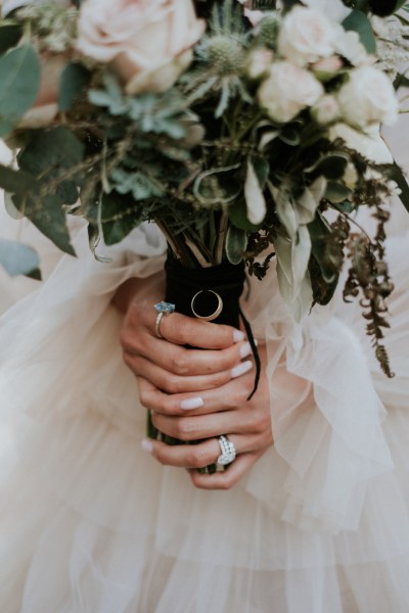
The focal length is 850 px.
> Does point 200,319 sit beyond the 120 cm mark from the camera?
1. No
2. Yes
1
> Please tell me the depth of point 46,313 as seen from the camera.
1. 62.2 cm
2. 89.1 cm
1
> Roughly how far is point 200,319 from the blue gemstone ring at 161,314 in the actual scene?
3.0 cm
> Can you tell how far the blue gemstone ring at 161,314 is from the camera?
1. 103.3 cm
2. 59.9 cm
2
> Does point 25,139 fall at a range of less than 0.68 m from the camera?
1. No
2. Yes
2
